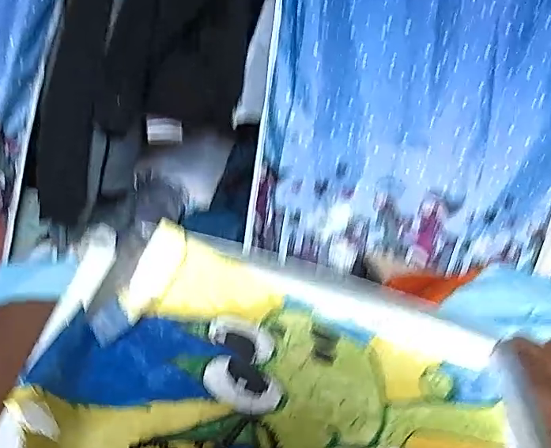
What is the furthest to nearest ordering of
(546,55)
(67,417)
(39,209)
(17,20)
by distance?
(39,209)
(546,55)
(17,20)
(67,417)

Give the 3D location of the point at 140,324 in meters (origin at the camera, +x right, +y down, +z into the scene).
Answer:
(-0.095, 0.071, 0.329)

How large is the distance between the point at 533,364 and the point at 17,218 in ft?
3.116

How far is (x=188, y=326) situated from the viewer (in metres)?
0.345

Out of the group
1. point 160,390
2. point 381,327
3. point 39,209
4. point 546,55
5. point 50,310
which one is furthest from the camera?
point 39,209

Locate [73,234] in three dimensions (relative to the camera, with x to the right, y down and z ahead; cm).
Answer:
(-42.9, 1.4, 98.1)

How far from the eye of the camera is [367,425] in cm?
31.5

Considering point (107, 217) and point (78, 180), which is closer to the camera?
point (78, 180)

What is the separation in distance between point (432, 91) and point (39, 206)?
32.61 inches

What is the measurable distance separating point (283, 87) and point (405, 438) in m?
0.655

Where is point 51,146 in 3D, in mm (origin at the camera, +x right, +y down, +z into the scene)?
(-418, -163, 857)

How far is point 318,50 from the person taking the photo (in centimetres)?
82.1

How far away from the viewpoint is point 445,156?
35.53 inches

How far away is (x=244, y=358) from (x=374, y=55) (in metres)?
0.698

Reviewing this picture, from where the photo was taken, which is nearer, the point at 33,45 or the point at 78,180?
the point at 33,45

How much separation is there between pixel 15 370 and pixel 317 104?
698 millimetres

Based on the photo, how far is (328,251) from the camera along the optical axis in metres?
0.975

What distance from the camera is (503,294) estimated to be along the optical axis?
578mm

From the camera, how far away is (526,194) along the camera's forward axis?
905 millimetres

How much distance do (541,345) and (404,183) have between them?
1.645 ft

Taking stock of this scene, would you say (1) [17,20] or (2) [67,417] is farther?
(1) [17,20]

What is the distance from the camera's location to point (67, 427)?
0.224 metres

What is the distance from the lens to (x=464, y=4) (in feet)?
2.700
